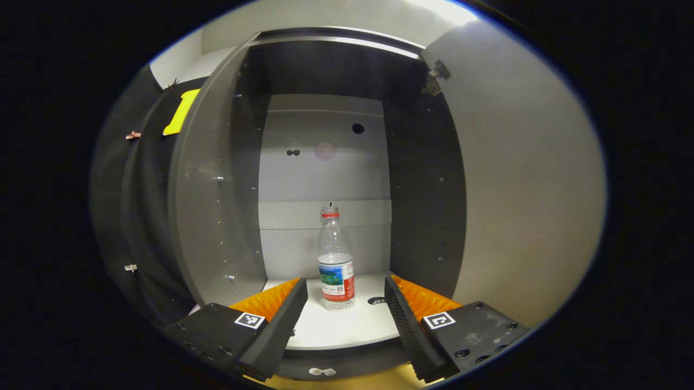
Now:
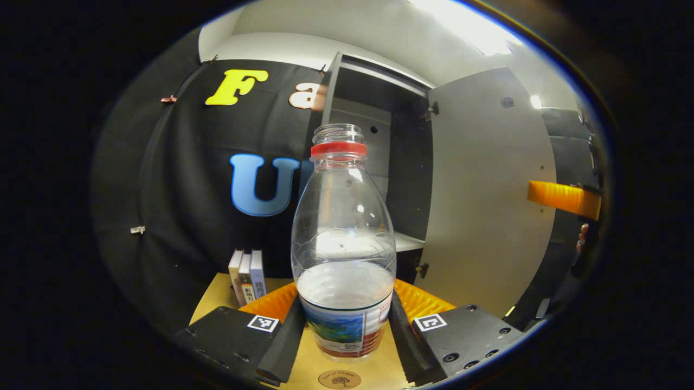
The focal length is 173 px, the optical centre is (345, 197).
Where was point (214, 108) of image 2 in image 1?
[172, 137]
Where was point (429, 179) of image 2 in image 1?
[460, 206]
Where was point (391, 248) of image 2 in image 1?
moved
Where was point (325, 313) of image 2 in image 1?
moved
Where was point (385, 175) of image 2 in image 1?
[386, 195]
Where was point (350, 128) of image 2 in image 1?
moved
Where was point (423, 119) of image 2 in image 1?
[428, 95]
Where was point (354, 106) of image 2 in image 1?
[323, 100]
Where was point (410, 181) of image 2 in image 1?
[424, 207]
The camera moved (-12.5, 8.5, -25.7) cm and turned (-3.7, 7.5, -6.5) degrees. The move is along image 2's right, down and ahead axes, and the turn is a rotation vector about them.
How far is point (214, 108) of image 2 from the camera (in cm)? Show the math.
In image 1: (172, 137)
Lens distortion: too large to triangulate
Depth ≈ 55.0 cm
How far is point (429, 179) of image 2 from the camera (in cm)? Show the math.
In image 1: (460, 206)
Lens distortion: too large to triangulate
Depth ≈ 50.2 cm
